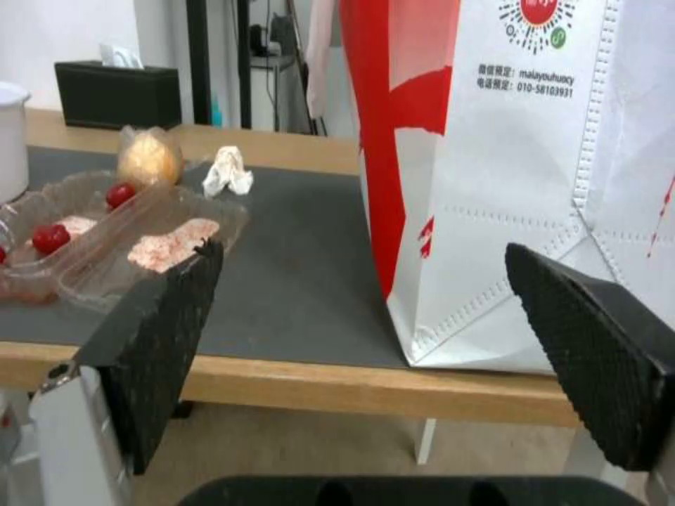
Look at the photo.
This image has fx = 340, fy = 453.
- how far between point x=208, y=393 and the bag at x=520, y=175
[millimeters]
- Best guess: 249 mm.
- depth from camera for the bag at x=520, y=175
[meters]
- 0.219 m or so.
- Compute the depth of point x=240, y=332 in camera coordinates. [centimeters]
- I'd say 28.5 cm.
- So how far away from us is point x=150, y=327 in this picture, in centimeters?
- Its depth is about 8.3 cm.
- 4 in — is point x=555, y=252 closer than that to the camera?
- nope
